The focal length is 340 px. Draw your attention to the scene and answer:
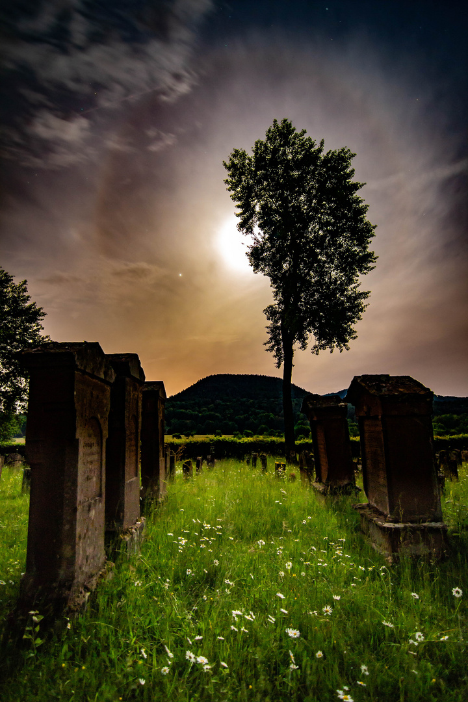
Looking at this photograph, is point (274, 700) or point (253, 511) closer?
point (274, 700)

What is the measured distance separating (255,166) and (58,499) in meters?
16.3

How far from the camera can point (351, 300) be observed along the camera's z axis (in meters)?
15.3

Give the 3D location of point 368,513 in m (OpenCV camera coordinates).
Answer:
(1.82, 2.20, 4.54)

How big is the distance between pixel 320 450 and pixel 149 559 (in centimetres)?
422

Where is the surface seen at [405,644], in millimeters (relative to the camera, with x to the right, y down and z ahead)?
(1251, 2135, 2443)

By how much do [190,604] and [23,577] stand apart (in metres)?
1.46

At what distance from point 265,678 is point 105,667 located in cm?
111

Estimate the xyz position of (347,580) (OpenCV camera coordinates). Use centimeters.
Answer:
(115, 232, 341)

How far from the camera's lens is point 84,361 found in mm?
3219

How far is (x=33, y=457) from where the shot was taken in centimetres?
302

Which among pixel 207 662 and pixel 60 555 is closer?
pixel 207 662

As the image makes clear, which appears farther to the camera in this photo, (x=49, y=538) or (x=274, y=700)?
(x=49, y=538)

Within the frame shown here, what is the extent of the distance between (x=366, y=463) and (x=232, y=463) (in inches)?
274

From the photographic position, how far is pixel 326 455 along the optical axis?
659 centimetres

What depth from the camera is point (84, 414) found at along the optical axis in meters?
3.29

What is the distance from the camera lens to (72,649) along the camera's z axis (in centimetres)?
249

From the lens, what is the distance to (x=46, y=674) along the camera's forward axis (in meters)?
2.22

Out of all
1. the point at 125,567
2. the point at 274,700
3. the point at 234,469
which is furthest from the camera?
the point at 234,469

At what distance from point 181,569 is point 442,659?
7.66 ft

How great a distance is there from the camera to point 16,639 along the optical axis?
253cm

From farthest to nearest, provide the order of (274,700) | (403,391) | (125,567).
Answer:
1. (403,391)
2. (125,567)
3. (274,700)

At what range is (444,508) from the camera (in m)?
5.24
